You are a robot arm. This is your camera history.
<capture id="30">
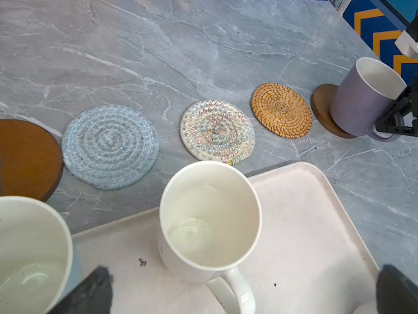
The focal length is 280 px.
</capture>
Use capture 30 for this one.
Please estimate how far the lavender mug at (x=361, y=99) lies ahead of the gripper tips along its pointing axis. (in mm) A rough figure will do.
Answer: 315
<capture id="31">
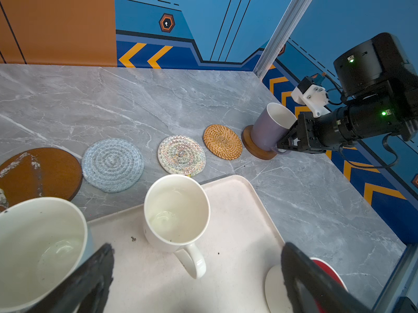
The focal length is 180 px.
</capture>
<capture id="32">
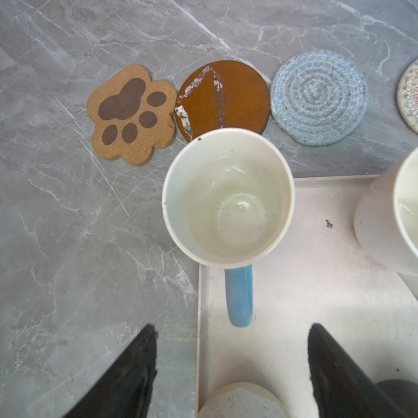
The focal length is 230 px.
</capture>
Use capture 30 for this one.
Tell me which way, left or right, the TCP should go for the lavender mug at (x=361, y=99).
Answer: right
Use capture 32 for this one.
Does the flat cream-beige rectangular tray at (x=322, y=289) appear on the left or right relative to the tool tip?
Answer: right
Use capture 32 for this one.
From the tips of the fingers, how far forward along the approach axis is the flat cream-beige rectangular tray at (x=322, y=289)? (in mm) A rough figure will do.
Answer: 102
